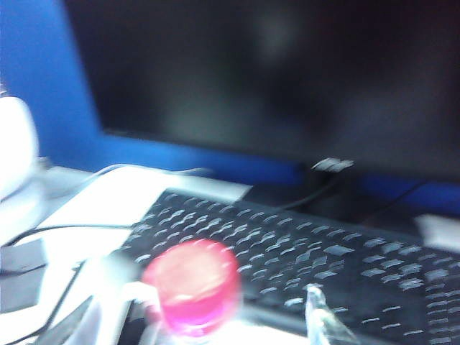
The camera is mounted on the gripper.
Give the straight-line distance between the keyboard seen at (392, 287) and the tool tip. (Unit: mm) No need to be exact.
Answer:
319 mm
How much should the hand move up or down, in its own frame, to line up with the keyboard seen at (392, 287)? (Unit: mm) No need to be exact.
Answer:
205 mm down
